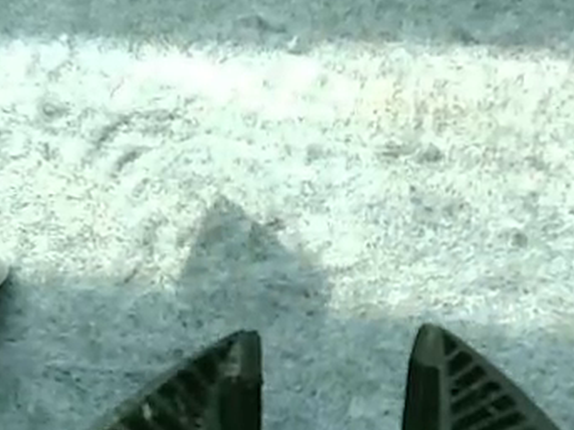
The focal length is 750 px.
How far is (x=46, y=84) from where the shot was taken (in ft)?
0.73

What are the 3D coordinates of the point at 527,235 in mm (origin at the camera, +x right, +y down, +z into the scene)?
(57, 5, 176)

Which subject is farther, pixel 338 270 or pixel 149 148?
pixel 149 148

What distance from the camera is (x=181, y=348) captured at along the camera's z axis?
0.18m

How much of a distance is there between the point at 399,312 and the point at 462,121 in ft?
0.17

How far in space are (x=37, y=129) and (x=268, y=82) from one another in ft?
0.22

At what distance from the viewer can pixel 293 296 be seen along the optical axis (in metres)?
0.18

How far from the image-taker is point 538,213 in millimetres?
178

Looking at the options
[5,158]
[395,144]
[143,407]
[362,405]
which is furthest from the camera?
[5,158]

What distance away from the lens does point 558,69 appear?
0.19m

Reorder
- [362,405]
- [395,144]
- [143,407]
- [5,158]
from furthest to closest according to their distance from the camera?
[5,158] → [395,144] → [362,405] → [143,407]

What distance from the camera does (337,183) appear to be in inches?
7.53

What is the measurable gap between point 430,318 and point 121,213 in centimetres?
8.5

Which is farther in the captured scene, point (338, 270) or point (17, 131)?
point (17, 131)

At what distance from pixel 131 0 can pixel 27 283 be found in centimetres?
9.0

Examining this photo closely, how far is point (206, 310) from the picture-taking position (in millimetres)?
184

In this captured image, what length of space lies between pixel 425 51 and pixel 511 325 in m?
0.08

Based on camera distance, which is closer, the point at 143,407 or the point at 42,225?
the point at 143,407

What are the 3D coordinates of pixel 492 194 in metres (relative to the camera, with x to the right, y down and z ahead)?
(0.050, -0.005, 0.182)

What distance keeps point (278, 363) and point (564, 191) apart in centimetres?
8.0

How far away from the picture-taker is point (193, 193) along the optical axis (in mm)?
198

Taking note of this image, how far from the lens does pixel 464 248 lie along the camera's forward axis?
17.8 cm

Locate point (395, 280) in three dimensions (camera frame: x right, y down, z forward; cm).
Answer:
(2.6, 1.6, 17.8)
